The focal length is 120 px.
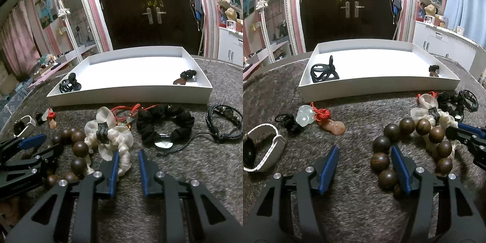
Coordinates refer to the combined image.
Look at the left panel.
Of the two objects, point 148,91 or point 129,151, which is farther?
point 148,91

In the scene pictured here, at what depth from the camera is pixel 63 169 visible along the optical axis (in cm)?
13.4

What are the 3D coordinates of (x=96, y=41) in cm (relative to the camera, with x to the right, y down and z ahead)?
(-34.4, -106.7, 124.2)

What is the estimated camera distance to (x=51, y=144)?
0.170m

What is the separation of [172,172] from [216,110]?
124 mm

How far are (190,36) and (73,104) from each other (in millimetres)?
1812

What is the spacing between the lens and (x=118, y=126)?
0.451 ft

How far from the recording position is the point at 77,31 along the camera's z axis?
5.035 ft

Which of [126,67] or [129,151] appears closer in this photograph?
[129,151]

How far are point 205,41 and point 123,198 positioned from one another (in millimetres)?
1930

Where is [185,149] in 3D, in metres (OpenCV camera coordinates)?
(0.074, 0.032, 0.114)

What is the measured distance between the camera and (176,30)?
3.613 ft

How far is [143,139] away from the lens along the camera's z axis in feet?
0.435

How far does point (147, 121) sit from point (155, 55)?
279 mm

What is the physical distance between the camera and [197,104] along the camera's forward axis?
15.2 centimetres

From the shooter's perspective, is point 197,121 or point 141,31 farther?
point 141,31

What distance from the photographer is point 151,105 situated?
17.1 cm
